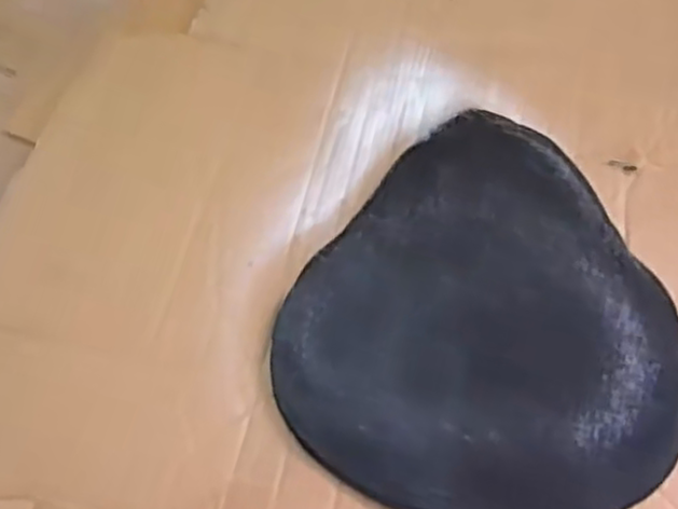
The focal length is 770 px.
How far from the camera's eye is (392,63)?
853 millimetres

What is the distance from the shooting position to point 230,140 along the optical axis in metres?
0.793

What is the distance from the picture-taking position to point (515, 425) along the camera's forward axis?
2.106 feet

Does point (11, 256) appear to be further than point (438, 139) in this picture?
No

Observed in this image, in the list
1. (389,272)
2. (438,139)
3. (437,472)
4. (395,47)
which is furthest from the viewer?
(395,47)

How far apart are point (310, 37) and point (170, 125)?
19.3cm

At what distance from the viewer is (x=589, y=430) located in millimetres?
644

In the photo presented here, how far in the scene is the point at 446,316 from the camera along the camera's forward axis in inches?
26.79

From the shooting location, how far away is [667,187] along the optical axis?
0.765 metres

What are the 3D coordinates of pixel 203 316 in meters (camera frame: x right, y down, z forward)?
(-0.119, 0.053, 0.699)

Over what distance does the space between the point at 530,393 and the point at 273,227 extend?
0.918ft

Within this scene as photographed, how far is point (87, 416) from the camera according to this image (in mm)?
657

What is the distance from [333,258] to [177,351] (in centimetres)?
15.7

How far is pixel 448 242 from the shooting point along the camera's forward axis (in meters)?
0.716

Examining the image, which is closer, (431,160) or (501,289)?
(501,289)

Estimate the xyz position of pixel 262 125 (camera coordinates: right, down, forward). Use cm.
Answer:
(-8.0, -13.6, 80.5)

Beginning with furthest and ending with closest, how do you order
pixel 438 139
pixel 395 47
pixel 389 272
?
pixel 395 47
pixel 438 139
pixel 389 272

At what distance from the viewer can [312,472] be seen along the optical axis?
64.5 cm

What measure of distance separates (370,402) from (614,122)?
1.346 feet

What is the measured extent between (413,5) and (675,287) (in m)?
0.437

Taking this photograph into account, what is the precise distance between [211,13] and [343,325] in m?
0.411

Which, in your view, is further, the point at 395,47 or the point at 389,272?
the point at 395,47

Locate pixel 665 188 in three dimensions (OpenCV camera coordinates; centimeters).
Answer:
(33.5, -6.7, 76.4)
